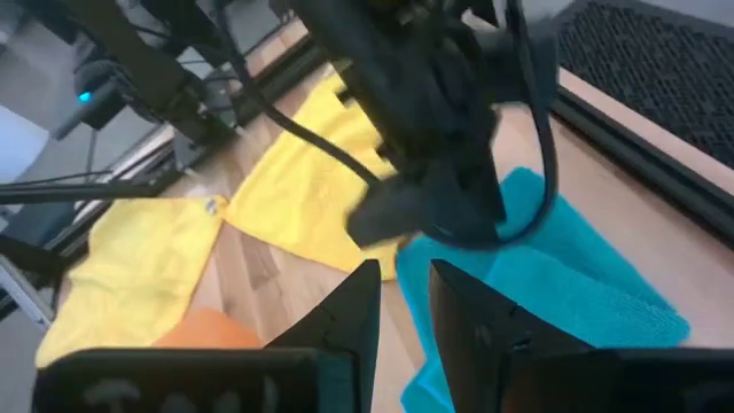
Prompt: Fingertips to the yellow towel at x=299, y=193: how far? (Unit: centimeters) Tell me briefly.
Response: About 35.5 centimeters.

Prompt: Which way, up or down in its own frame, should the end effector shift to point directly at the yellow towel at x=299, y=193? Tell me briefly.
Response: The gripper should go down.

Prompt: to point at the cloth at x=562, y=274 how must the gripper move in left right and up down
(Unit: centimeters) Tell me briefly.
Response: 12.7 centimeters right and 8.2 centimeters down, then it's aligned.

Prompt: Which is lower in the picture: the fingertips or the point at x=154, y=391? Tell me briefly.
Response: In the picture, the point at x=154, y=391 appears lower than the fingertips.

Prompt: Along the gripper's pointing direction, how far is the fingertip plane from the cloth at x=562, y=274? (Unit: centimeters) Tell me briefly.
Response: 13.5 centimeters ahead.

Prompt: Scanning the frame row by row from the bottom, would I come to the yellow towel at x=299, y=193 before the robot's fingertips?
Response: No.

